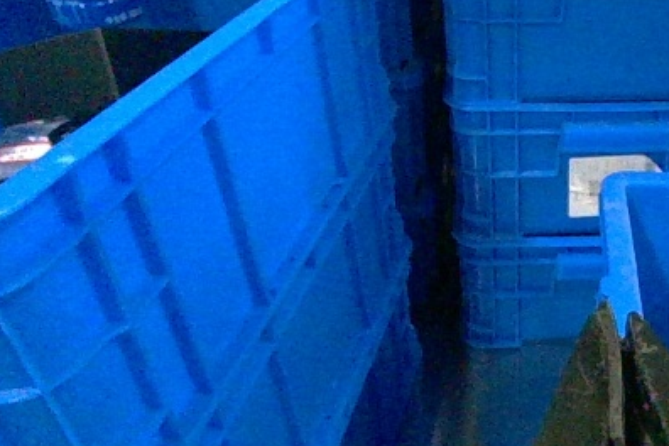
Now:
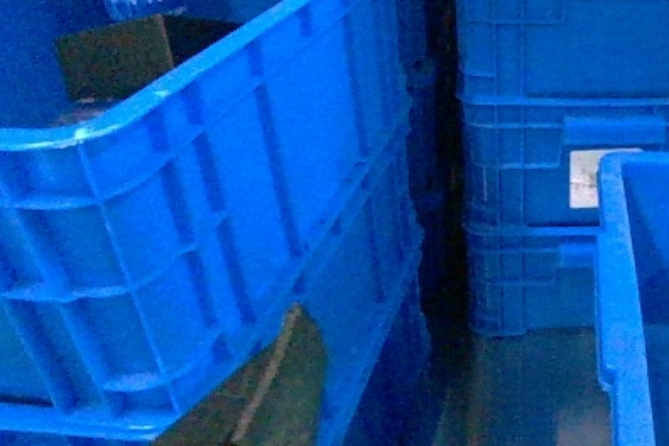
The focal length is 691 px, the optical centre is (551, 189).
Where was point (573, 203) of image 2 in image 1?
[572, 212]
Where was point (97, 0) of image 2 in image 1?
[39, 2]
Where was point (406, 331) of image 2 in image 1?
[394, 350]
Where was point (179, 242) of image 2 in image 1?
[107, 324]
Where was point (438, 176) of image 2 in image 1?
[427, 182]
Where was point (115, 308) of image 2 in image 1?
[26, 412]
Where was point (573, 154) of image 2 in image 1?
[572, 161]
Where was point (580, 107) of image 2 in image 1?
[579, 112]
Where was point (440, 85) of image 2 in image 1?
[428, 84]
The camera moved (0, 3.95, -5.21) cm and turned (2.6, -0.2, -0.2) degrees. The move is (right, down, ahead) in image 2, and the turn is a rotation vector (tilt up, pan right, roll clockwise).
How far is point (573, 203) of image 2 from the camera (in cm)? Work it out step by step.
Match in image 1: (572, 212)
Lens distortion: small
Without the rotation = (572, 212) rotated by (-2.6, 0.2, 0.2) degrees = (574, 244)
Disparity in y = 244 - 203 = 41 px
Pixels from centre = 244 - 189 = 55 px
Depth = (focal length · move down - pixels from centre · move ahead) / disparity = (691 · 3.95 - 55 · (-5.21)) / 41 = (2729.45 - (-286.55)) / 41 = 3016 / 41 = 73.6 cm
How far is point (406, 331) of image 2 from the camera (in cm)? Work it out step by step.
Match in image 1: (394, 350)
Lens distortion: small
Without the rotation = (394, 350) rotated by (-2.6, 0.2, 0.2) degrees = (394, 383)
Disparity in y = 383 - 331 = 52 px
Pixels from centre = 383 - 189 = 194 px
Depth = (focal length · move down - pixels from centre · move ahead) / disparity = (691 · 3.95 - 194 · (-5.21)) / 52 = (2729.45 - (-1010.74)) / 52 = 3740.19 / 52 = 71.9 cm
